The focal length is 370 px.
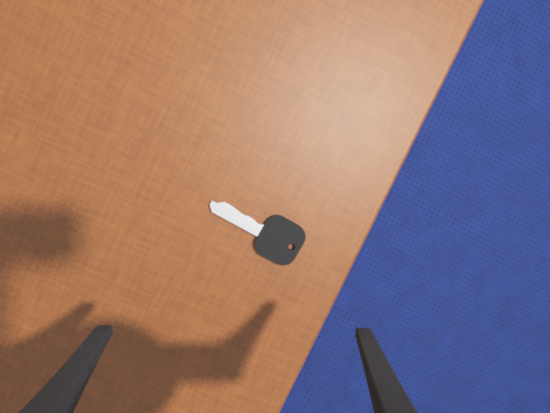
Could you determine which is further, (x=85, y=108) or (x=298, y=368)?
(x=298, y=368)

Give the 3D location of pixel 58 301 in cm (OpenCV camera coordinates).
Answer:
(-12.0, 5.3, 20.7)

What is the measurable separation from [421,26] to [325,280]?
155 mm

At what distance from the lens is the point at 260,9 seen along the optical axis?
0.201 metres

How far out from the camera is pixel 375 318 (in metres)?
1.068

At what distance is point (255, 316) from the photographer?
0.221 metres

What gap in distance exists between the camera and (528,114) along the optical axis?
1.047 m

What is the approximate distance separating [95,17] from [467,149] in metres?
1.054

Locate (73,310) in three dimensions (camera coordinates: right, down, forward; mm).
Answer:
(-112, 58, 209)

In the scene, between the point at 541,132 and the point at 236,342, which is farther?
the point at 541,132

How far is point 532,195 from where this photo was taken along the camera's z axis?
1078 millimetres

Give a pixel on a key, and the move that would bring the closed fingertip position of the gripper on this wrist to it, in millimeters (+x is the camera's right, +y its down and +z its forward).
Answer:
[266,233], offset (11, -33, 66)

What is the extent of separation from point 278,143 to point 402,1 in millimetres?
105

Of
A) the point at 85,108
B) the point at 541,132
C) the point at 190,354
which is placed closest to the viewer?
the point at 85,108

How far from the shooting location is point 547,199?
42.70 inches

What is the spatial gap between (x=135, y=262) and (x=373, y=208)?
14.0 centimetres

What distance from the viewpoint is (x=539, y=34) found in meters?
1.022

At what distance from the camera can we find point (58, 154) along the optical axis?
19.8 centimetres
